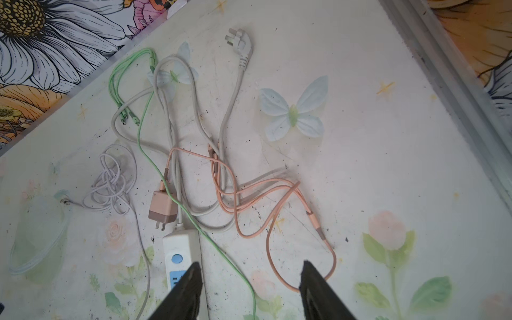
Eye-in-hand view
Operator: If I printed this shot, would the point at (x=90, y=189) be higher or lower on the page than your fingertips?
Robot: Higher
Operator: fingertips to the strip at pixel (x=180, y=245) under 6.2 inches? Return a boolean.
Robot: False
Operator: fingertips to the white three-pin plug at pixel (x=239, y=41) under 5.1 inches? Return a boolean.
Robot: False
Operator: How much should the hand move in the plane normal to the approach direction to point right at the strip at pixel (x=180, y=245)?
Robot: Left 4.3 inches, down 5.5 inches
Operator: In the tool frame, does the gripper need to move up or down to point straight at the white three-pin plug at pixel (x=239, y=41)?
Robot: Up
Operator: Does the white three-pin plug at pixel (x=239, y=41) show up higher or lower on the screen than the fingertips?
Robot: Higher
